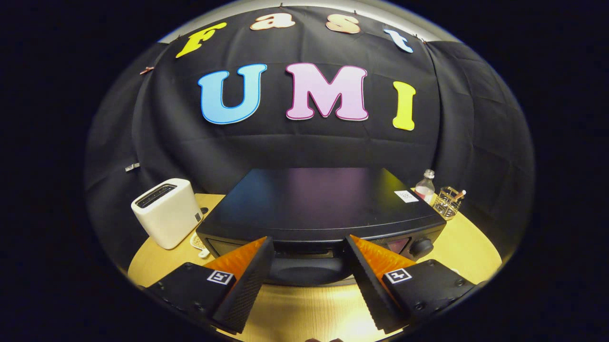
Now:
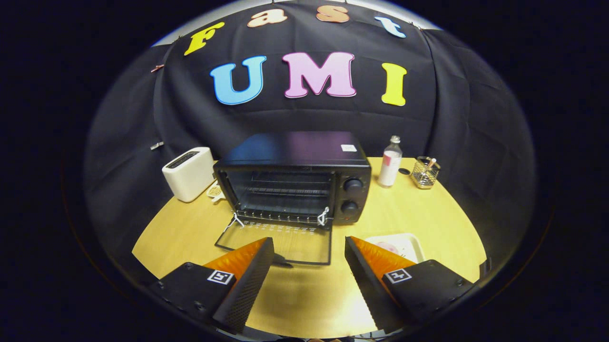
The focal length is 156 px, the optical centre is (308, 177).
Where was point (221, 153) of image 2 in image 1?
[205, 186]
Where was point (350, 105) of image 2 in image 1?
[361, 130]
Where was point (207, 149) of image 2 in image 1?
[187, 183]
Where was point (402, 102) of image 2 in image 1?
[412, 126]
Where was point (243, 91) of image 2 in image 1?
[235, 108]
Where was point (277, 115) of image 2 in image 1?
[276, 140]
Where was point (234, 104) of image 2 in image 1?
[223, 123]
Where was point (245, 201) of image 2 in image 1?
hidden
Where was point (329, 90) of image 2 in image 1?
[339, 112]
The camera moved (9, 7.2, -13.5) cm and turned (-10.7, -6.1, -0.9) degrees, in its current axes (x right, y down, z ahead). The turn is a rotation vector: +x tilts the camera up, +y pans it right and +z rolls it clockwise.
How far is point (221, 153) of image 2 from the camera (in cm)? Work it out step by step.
Match in image 1: (205, 186)
Lens distortion: too large to triangulate
Estimated depth ≈ 80.7 cm
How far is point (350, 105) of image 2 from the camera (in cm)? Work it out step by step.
Match in image 1: (361, 130)
Lens distortion: too large to triangulate
Estimated depth ≈ 68.7 cm
